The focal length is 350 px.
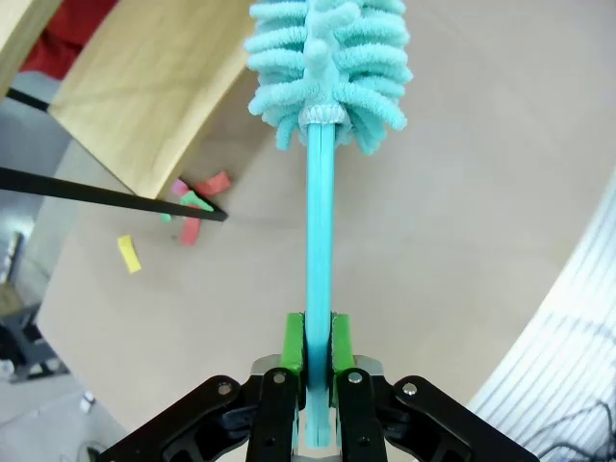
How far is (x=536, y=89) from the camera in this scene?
0.366 metres

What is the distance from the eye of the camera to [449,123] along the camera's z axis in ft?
1.260

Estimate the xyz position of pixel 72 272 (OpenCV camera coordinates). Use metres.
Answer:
(-0.380, 0.057, 0.461)

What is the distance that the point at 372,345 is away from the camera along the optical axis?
39.5cm

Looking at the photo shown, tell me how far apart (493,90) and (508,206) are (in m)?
0.149

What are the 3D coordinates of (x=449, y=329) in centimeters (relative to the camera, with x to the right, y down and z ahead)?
(16.3, 10.9, 38.3)

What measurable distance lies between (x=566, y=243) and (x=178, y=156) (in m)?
0.446

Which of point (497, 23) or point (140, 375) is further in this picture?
point (140, 375)

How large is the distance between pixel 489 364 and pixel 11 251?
242.7cm

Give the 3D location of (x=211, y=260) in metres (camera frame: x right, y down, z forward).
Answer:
(-0.126, 0.029, 0.424)

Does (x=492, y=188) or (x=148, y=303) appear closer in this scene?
(x=492, y=188)

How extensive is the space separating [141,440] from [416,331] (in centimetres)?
35.9

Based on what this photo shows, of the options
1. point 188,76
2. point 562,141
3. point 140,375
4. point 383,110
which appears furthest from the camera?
point 140,375

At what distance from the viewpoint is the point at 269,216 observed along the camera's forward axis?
16.30 inches

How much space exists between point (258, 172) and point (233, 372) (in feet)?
0.837

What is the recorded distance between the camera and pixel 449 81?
0.384m

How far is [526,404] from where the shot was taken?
49.0cm

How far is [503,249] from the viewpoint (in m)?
0.374

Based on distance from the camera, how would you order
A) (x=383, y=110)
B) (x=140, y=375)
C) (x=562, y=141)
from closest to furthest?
(x=383, y=110) → (x=562, y=141) → (x=140, y=375)

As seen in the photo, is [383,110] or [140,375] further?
[140,375]

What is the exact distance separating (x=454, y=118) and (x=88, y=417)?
6.860ft

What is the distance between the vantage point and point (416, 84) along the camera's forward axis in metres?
0.390

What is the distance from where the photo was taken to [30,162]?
60.49 inches
